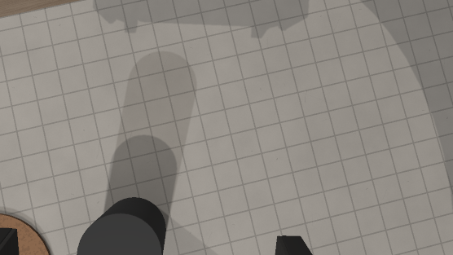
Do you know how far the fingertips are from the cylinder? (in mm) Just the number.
124

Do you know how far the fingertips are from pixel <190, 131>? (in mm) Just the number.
205

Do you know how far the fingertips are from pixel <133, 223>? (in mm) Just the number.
120

